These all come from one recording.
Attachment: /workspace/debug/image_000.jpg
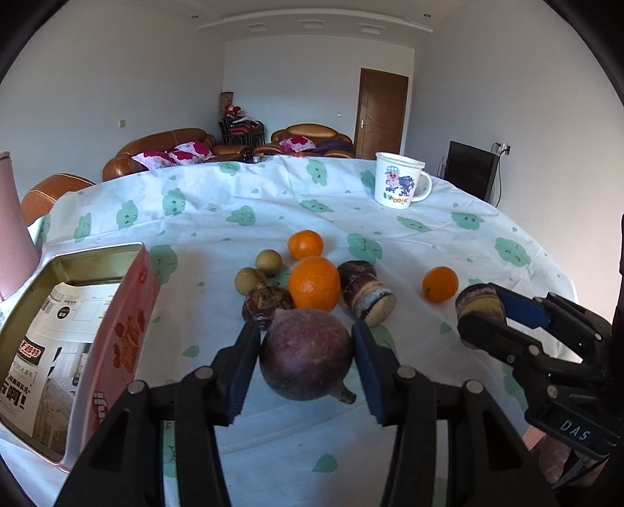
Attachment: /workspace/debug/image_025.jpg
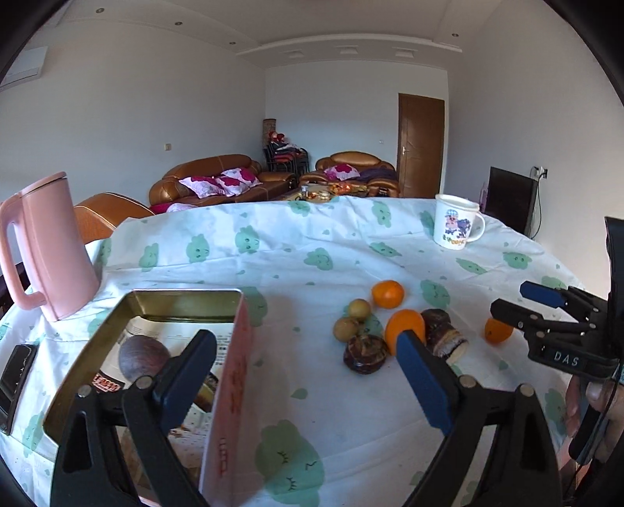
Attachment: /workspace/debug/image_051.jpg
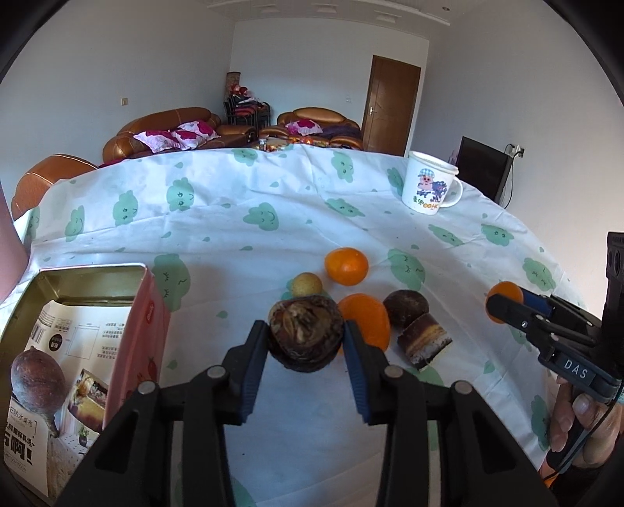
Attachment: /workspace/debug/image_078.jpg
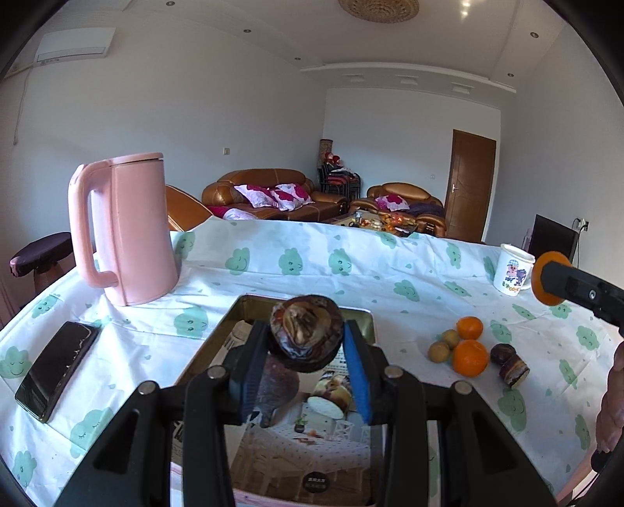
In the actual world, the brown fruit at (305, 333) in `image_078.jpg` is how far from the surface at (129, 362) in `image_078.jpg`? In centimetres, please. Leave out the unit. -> 21.2
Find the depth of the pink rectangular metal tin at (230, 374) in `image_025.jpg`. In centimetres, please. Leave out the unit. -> 14.8
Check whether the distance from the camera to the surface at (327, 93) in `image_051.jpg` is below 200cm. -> no
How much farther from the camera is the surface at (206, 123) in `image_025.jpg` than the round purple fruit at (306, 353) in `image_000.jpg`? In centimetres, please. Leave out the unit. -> 267.9
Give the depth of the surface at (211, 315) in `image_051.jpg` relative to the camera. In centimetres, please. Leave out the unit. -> 17.3
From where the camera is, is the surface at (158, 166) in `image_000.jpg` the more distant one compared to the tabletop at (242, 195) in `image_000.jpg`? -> yes
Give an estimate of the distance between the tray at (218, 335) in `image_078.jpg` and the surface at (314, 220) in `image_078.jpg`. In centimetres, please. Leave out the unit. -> 274.6
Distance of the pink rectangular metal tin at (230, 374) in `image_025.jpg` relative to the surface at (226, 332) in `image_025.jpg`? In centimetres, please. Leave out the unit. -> 9.0
